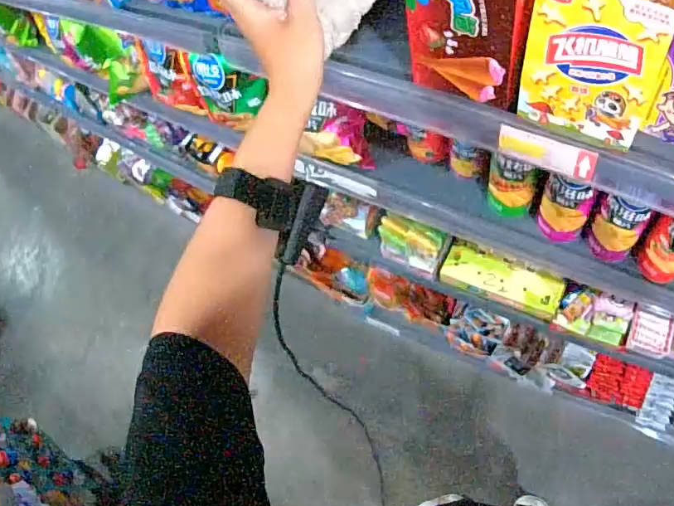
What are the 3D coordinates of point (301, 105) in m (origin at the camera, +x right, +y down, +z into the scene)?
(-0.030, -0.110, 0.378)

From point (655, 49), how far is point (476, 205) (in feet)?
1.323

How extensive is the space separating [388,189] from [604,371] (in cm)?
65.4

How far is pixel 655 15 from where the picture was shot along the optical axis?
10.58 inches

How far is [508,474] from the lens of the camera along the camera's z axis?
1156 millimetres

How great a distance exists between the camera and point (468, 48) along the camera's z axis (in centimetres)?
38.7

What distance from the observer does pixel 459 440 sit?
1.216 m

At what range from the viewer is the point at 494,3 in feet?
1.083

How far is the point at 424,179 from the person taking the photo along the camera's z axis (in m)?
0.709

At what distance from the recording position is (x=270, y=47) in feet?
1.162

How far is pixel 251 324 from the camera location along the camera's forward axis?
1.191ft

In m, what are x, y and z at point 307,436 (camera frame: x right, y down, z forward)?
(-0.102, 0.516, 1.385)

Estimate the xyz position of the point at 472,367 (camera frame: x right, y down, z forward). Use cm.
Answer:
(31.1, 27.4, 115.6)

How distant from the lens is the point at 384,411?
1311 mm
